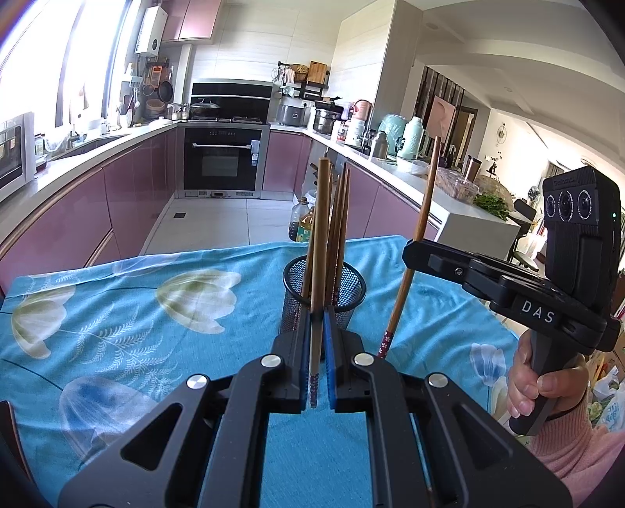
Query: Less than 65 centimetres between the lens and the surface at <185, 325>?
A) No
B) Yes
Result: B)
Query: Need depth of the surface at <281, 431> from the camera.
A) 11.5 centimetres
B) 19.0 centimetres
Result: B)
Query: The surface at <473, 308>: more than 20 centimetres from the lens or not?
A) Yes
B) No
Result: A)
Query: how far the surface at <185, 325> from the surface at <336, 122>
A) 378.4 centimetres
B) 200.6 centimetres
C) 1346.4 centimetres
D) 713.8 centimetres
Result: B)
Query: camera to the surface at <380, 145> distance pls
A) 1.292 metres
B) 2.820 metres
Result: A)
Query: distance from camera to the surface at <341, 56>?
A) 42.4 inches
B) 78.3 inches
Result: B)
